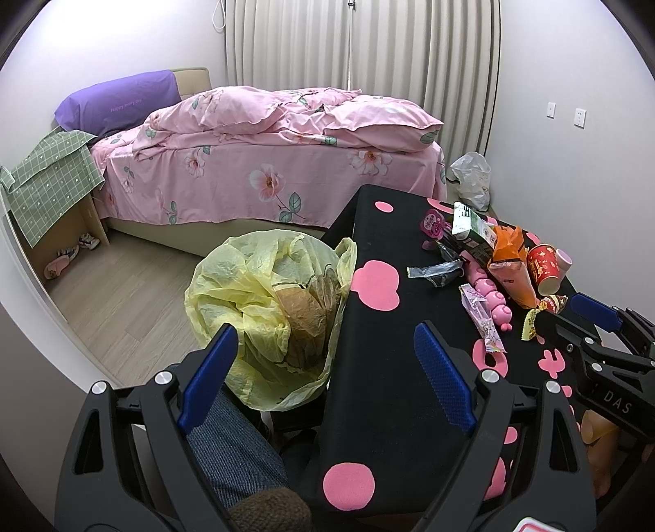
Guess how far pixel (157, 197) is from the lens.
91.8 centimeters.

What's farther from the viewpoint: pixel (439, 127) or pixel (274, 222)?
The farther one is pixel (274, 222).

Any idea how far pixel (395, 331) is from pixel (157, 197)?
Just about 111.6 centimeters.

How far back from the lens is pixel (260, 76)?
I'd estimate 203.4 centimeters.

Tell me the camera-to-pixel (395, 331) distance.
Close to 25.5 centimeters.

